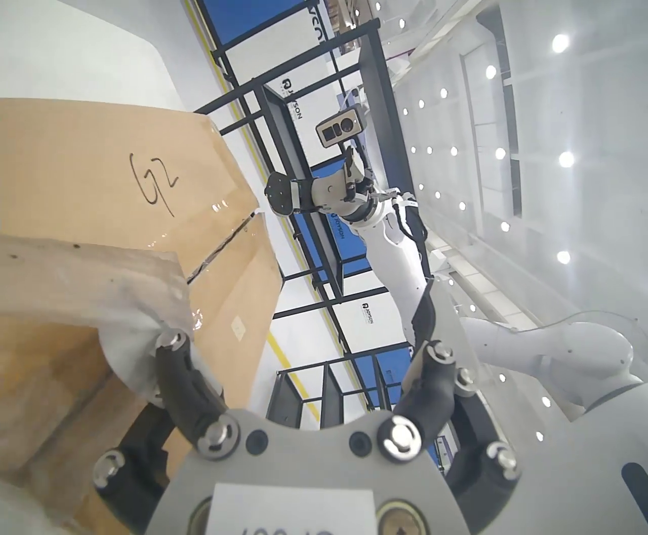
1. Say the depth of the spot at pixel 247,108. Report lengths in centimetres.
around 253.0 cm
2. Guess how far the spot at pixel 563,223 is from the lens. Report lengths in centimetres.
around 339.0 cm
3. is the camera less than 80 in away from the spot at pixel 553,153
no
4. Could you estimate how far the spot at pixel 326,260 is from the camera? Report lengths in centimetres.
around 88.9 cm
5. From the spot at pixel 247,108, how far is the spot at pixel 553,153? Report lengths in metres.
around 4.196 m
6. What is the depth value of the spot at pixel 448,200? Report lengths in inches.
around 202.1 in
